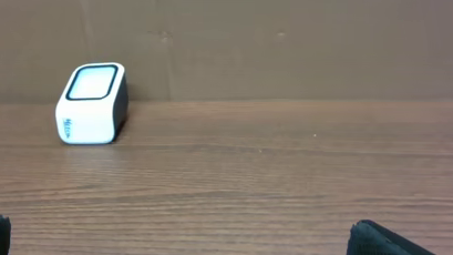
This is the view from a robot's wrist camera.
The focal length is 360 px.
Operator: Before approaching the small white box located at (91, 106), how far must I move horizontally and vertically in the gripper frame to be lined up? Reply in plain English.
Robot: Shift 5 inches to the left and 6 inches down.
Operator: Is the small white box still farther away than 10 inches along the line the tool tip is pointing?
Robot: yes
